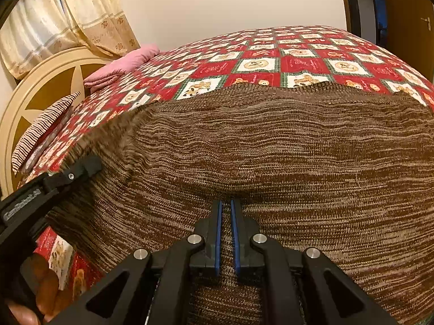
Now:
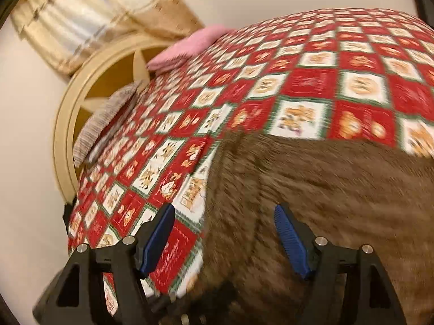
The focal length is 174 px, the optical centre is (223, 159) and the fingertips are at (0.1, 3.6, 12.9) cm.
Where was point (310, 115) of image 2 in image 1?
[207, 85]
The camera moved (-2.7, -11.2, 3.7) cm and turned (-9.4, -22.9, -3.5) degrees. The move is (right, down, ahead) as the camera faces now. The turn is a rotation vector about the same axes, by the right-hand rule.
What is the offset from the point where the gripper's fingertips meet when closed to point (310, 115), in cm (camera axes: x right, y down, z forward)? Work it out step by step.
In image 1: (207, 85)
Lens distortion: large, but it has little effect on this depth
Without the rotation = (207, 85) rotated by (9.4, 22.9, 3.5) degrees = (287, 44)
Shift in y = 44 - 115 = -71 px
Pixels from centre = 44 - 159 = -115 px
Depth = (focal length * move down - pixels from centre * move ahead) / shift = (174 * (-11.2) - (-115) * 3.7) / (-71) = (-1948.8 - (-425.5)) / (-71) = -1523.3 / (-71) = 21.5 cm
Right of the camera ≈ 12.2 cm
Down from the camera ≈ -6.1 cm
Offset = (right, down, depth) - fingertips = (12.2, -6.1, 21.5) - (0.1, 3.6, 12.9) = (12.1, -9.7, 8.6) cm
Between the fingers? no
